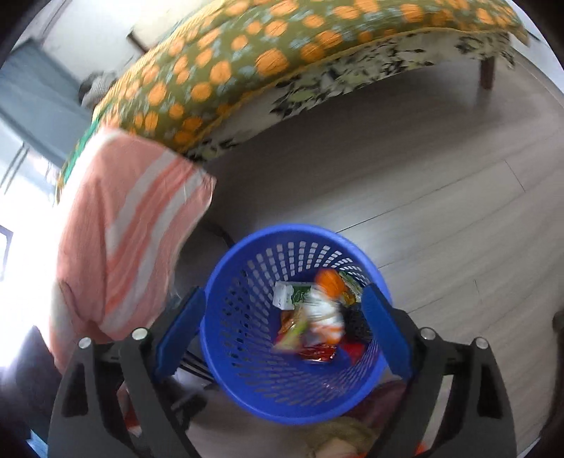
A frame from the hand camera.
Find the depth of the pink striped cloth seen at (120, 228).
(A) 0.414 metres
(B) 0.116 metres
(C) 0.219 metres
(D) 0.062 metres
(C)
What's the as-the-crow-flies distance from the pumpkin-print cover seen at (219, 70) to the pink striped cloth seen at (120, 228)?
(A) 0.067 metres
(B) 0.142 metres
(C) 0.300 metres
(C)
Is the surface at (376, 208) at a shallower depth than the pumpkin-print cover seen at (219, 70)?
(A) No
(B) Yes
(A)
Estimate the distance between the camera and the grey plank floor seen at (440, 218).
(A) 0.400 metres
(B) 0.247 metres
(A)
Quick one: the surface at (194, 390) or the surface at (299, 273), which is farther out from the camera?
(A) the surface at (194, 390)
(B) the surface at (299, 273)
(A)
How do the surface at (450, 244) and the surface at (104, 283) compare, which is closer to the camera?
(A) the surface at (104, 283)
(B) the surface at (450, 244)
(A)
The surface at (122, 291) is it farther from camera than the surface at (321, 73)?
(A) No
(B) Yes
(A)
